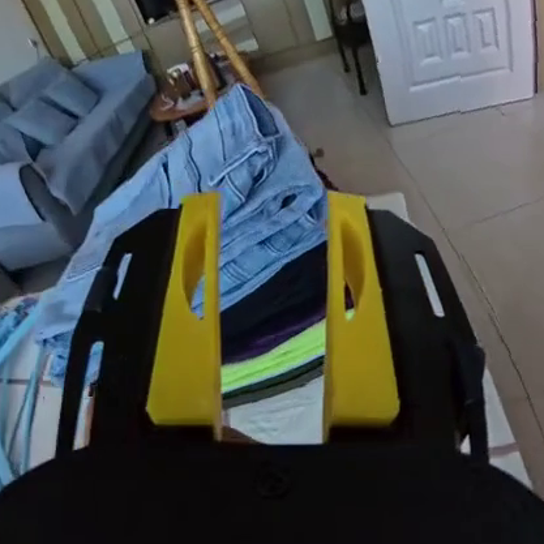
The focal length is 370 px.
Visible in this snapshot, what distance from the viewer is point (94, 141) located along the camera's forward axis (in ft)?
7.635

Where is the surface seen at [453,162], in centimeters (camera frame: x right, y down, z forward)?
(104.3, -58.4, 187.0)

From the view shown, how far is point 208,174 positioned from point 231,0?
153.99 inches

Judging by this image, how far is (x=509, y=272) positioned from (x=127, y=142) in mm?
2822

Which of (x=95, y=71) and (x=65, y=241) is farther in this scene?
(x=95, y=71)

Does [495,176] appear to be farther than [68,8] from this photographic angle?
No

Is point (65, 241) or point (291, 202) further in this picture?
point (65, 241)

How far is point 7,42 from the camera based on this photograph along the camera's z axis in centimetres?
267.0

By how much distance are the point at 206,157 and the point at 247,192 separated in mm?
136

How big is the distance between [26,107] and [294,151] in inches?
126.50

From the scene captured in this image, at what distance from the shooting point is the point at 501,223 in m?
1.505

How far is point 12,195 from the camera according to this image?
1.678 meters

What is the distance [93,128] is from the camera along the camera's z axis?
2501 mm

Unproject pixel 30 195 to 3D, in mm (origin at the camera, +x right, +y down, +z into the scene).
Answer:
(-1325, -373, 1704)

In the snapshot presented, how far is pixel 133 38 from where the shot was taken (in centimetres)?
341.2

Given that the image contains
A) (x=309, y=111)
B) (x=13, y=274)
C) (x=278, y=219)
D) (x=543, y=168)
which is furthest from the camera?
(x=309, y=111)

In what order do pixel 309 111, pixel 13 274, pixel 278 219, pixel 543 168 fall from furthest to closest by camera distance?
1. pixel 309 111
2. pixel 13 274
3. pixel 543 168
4. pixel 278 219

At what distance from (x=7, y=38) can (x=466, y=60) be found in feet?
14.156

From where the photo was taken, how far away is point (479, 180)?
1.712 metres

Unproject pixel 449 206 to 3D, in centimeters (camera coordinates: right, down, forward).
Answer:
(88.2, -29.4, 167.1)

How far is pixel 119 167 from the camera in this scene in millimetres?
2590

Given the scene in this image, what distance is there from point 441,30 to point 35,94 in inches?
138.96

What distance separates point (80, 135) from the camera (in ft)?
8.183
